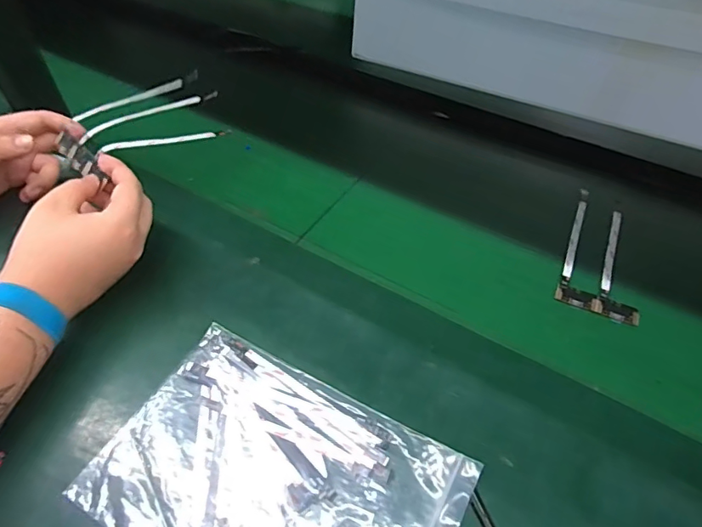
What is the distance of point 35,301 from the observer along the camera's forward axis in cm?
37.3

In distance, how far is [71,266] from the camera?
37.8 cm

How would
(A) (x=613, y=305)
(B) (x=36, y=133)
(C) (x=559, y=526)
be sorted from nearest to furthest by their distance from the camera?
(C) (x=559, y=526) < (A) (x=613, y=305) < (B) (x=36, y=133)

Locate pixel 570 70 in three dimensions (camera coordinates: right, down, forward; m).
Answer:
(0.240, -0.210, 0.523)

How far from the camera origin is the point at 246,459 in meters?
0.351

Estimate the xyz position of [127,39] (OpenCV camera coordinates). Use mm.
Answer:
(-507, -509, 1091)

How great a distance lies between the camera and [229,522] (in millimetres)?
324

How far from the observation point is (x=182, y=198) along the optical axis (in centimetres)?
49.3

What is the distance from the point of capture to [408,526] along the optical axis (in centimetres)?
31.9

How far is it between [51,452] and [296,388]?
18.6cm

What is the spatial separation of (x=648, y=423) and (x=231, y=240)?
0.399 meters

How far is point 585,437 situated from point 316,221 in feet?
1.051

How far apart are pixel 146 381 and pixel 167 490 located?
0.295 feet

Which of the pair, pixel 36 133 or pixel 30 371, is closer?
pixel 30 371

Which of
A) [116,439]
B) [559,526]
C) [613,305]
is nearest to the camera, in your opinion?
[559,526]

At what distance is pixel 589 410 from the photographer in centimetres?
38.3

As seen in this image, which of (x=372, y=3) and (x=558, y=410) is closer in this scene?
(x=558, y=410)

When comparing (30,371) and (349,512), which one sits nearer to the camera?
(349,512)

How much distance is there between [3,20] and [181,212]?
0.938ft

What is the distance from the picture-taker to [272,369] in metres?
0.395

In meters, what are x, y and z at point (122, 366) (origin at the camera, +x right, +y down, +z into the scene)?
(-0.189, 0.086, 0.398)

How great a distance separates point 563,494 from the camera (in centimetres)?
34.0

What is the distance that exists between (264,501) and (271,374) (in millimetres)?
95
